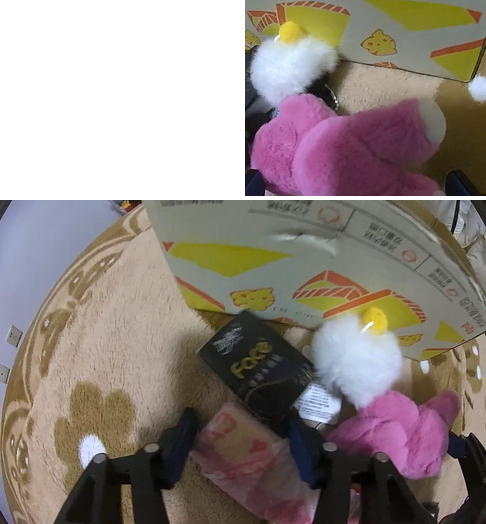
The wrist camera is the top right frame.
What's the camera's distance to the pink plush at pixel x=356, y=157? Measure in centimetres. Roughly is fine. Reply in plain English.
Along the camera's viewing axis, the pink plush at pixel x=356, y=157 is 9 centimetres out.
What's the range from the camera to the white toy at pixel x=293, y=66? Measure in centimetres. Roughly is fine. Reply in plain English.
In this image, the depth of the white toy at pixel x=293, y=66 is roughly 13 centimetres.
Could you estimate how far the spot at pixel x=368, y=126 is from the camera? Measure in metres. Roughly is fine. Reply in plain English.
Along the camera's viewing axis, the spot at pixel x=368, y=126 is 0.09 metres out.
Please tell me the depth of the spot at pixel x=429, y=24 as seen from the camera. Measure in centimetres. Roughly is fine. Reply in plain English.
From where the picture was taken, the spot at pixel x=429, y=24 is about 10 centimetres away.
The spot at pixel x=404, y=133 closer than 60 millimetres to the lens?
no
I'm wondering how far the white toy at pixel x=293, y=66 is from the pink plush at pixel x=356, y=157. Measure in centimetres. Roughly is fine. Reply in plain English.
The distance of the pink plush at pixel x=356, y=157 from the white toy at pixel x=293, y=66 is about 7 centimetres.
